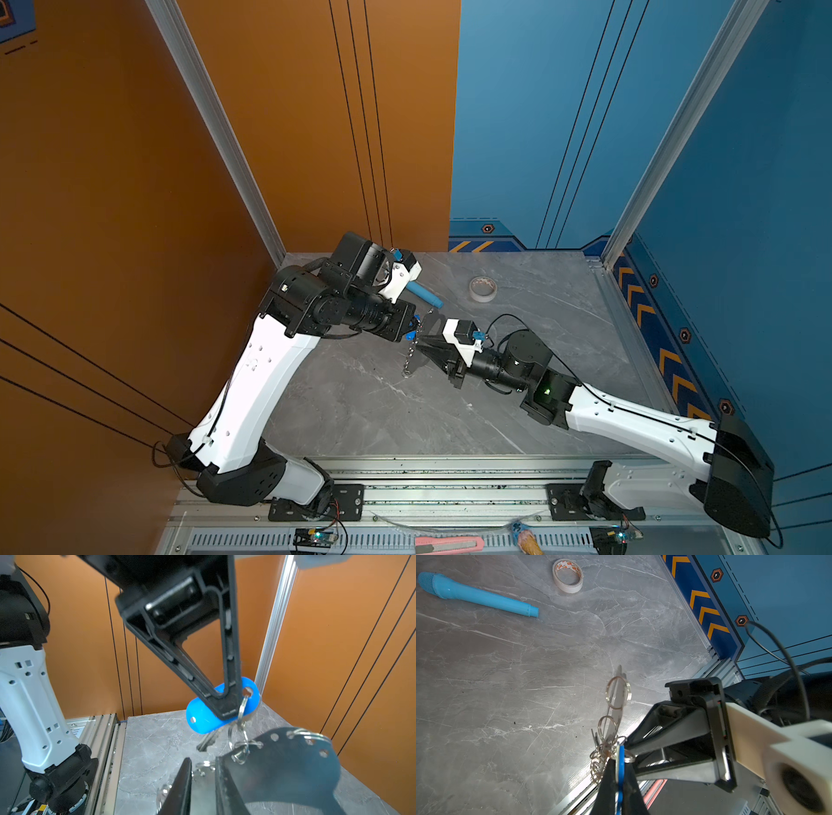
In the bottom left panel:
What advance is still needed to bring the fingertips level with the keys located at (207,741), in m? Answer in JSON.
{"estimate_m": 0.009}
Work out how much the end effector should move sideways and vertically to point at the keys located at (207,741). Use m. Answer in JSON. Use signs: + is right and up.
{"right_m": 0.004, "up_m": 0.008}
